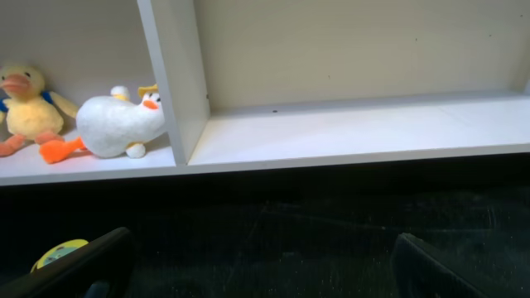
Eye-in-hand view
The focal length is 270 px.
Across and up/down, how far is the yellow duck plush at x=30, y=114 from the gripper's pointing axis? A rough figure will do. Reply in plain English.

The sideways and vertical offset from the gripper's axis to the yellow duck plush at x=30, y=114 is 341 mm left and 62 mm down.

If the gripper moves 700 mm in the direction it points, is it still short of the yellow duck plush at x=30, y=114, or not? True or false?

False

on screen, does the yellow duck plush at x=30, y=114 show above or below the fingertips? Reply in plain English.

In the image, the yellow duck plush at x=30, y=114 is above the fingertips.

